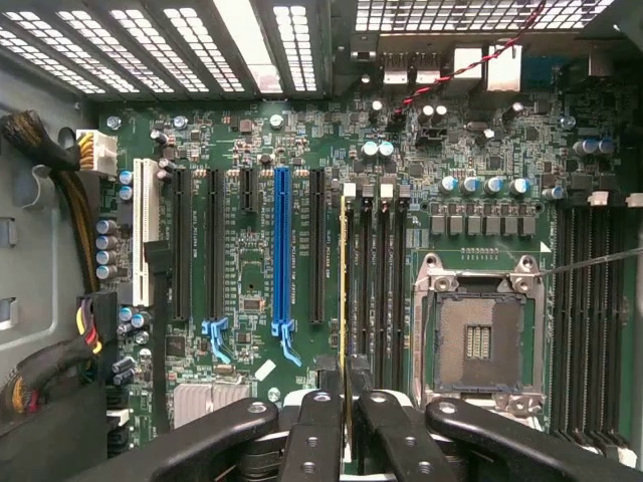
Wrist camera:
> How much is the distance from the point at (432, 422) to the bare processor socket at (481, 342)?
15.2 centimetres
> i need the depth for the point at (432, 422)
9.8 centimetres
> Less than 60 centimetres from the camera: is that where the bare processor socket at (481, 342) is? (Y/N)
Y
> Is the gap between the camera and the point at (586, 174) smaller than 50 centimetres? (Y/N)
Y
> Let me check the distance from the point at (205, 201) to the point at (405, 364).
15.6 centimetres
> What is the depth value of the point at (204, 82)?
21.4 centimetres
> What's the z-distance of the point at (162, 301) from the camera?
23.1 centimetres
